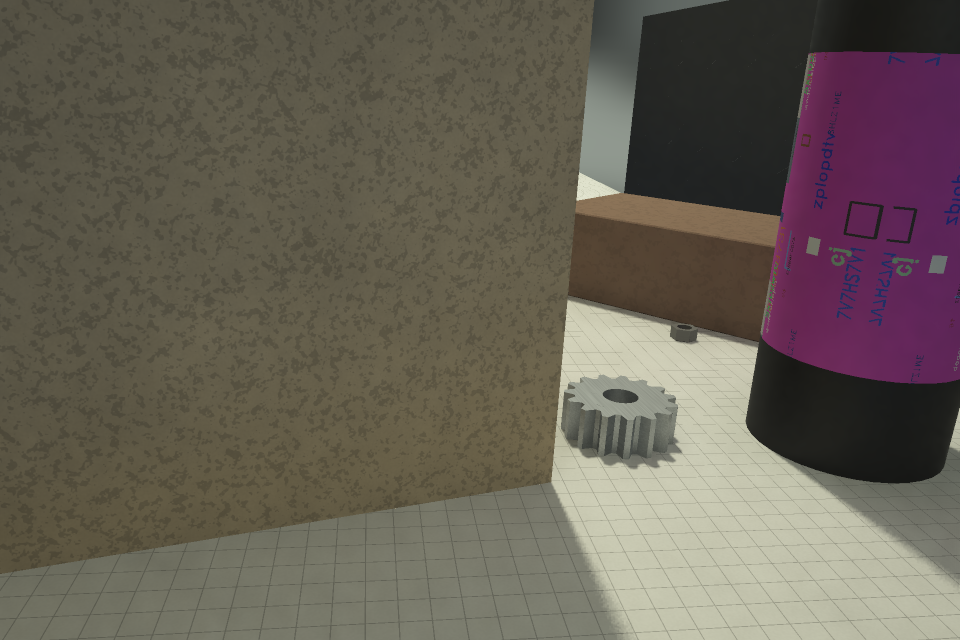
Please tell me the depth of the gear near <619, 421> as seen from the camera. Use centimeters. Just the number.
29.0
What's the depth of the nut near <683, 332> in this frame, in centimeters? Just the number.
42.6
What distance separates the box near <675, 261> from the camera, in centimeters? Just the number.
45.4
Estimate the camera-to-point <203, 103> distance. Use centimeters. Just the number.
19.2
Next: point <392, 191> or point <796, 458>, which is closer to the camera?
point <392, 191>
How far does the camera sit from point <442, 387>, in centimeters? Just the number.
24.3
